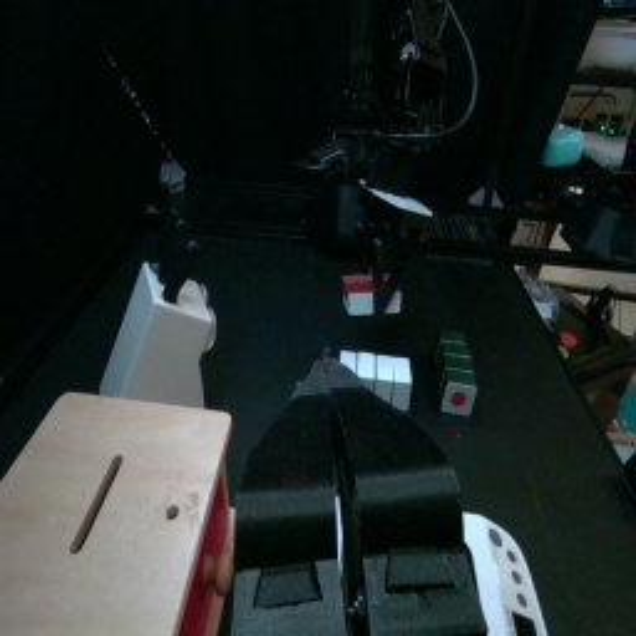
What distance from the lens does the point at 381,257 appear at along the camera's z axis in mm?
471

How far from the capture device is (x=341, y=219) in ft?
2.429

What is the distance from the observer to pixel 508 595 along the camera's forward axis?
12.68 inches
